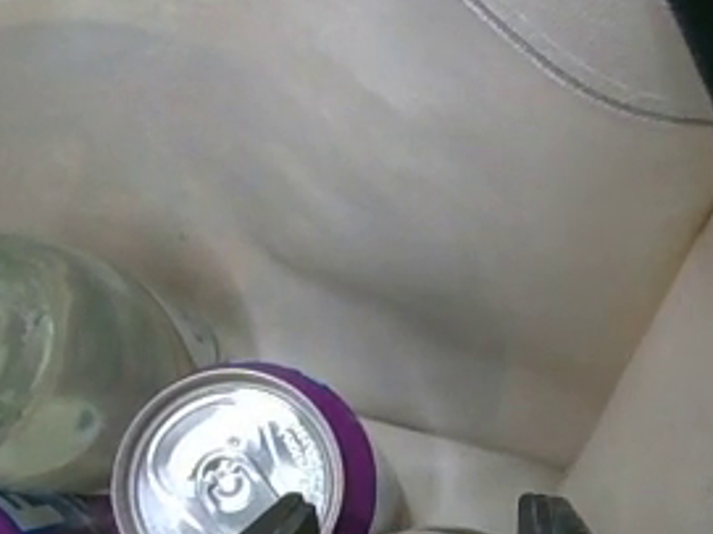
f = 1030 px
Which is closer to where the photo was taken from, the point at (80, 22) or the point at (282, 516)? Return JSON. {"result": "point at (282, 516)"}
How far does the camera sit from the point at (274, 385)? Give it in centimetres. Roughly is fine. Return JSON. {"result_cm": 25}
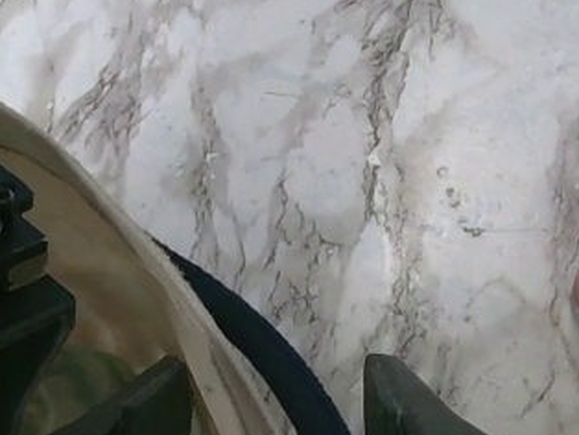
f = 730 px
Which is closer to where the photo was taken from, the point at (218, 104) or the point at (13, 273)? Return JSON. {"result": "point at (13, 273)"}
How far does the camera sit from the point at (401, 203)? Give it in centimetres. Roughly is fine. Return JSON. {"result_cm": 38}
